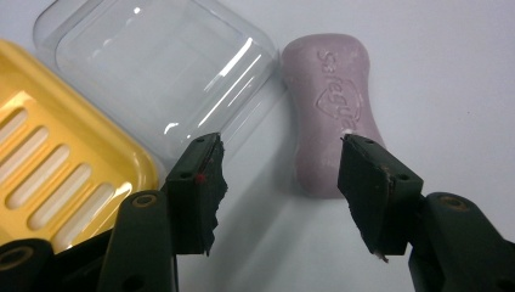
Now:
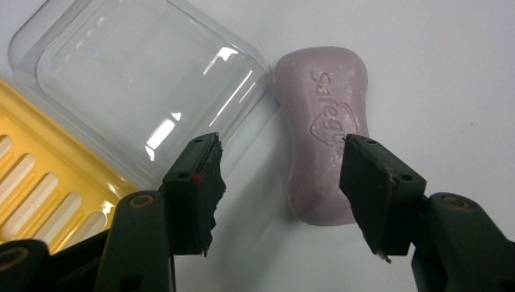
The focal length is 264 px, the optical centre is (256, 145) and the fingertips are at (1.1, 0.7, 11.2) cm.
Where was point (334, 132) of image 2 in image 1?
[339, 106]
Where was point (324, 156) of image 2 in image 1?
[330, 127]
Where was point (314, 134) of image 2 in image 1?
[320, 108]
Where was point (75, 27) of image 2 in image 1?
[95, 15]
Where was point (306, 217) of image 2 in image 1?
[311, 188]
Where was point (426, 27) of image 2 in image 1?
[425, 22]
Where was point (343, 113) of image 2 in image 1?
[347, 89]
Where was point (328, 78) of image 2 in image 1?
[333, 58]
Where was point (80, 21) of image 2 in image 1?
[100, 10]
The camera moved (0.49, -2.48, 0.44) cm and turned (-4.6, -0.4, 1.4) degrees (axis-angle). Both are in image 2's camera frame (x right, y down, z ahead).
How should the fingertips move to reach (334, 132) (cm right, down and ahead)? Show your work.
In image 1: (339, 106)
Lens distortion: small
Corrected for the turn = (339, 106) rotated by (4.6, 0.4, -1.4) degrees = (341, 82)
Parallax in y = 82 − 132 = -50 px
Pixels from centre = 82 − 145 = -63 px
Depth = (focal length × move down − pixels from centre × move ahead) ÷ parallax = (264 × (-2.48) − (-63) × 0.44) ÷ (-50) = (-654.72 − (-27.72)) ÷ (-50) = -627 ÷ (-50) = 12.5 cm
Right of the camera = (x − centre x) × depth ÷ focal length = (334 − 256) × 12.5 ÷ 264 = 3.7 cm
Down from the camera = (y − centre y) × depth ÷ focal length = (132 − 145) × 12.5 ÷ 264 = -0.6 cm
Offset = (right, down, depth) − fingertips = (3.7, -0.6, 12.5) − (1.1, 0.7, 11.2) = (2.6, -1.3, 1.3) cm
Between the fingers? no
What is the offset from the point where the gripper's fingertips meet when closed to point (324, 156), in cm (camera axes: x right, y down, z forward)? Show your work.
In image 1: (330, 127)
Lens distortion: small
Corrected for the turn = (330, 127) rotated by (4.6, 0.4, -1.4) degrees = (332, 104)
Parallax in y = 104 − 156 = -52 px
Pixels from centre = 104 − 145 = -41 px
Depth = (focal length × move down − pixels from centre × move ahead) ÷ parallax = (264 × (-2.48) − (-41) × 0.44) ÷ (-52) = (-654.72 − (-18.04)) ÷ (-52) = -636.68 ÷ (-52) = 12.2 cm
Right of the camera = (x − centre x) × depth ÷ focal length = (324 − 256) × 12.2 ÷ 264 = 3.1 cm
Down from the camera = (y − centre y) × depth ÷ focal length = (156 − 145) × 12.2 ÷ 264 = 0.5 cm
Offset = (right, down, depth) − fingertips = (3.1, 0.5, 12.2) − (1.1, 0.7, 11.2) = (2.0, -0.2, 1.0) cm
Between the fingers? maybe
